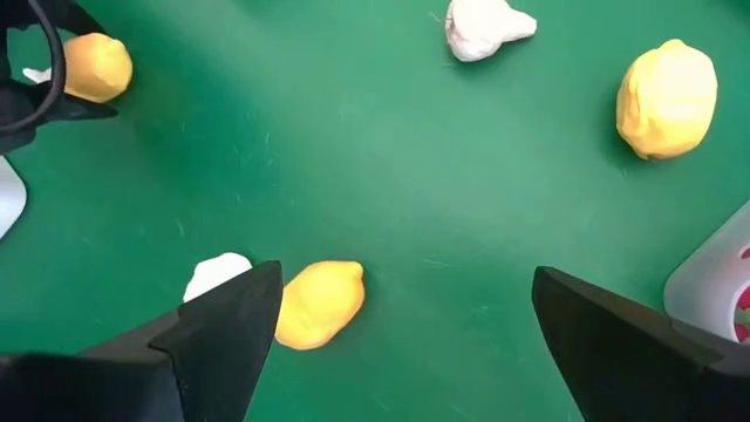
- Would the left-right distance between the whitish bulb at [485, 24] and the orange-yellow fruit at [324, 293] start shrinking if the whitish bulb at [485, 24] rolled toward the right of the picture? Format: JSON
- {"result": "no"}
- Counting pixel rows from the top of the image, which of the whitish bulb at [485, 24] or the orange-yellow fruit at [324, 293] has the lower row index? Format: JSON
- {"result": "the whitish bulb"}
